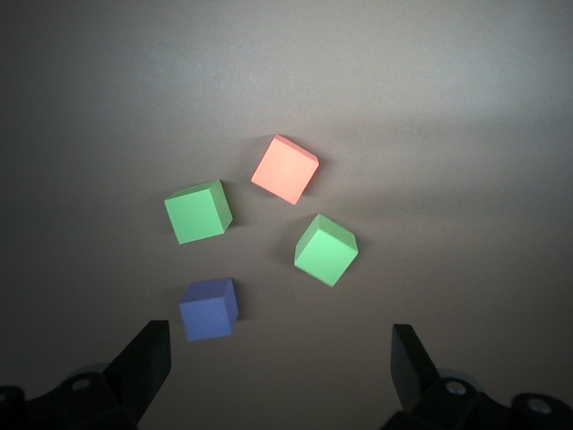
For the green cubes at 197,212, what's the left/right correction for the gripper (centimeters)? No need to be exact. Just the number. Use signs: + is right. -12
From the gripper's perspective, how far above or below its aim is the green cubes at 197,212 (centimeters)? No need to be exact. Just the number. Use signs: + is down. -2
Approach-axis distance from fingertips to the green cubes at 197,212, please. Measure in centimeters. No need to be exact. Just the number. 30
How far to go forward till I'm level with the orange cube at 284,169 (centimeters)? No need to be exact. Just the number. 29
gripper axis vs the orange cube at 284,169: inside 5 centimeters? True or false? False.
